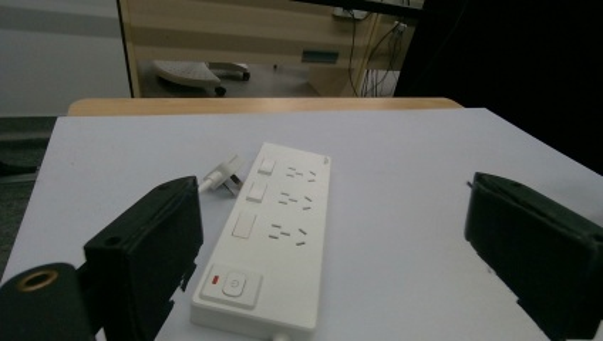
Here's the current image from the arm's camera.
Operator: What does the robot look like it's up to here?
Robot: Probably reaching for or operating a power strip
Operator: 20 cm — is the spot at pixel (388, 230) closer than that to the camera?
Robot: no
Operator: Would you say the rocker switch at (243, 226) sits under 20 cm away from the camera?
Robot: no
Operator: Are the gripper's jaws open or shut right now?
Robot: Open
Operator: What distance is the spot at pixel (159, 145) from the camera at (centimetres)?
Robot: 36.7
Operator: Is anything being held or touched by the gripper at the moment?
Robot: No, the gripper doesn't appear to be holding or touching anything.
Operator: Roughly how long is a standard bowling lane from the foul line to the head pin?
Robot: A standard bowling lane is about 18.3 metres (60 feet) from the foul line to the head pin.
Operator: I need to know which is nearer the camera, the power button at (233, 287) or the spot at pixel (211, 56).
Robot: power button at (233, 287)
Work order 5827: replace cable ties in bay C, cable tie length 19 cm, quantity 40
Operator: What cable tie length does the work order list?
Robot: 19 cm
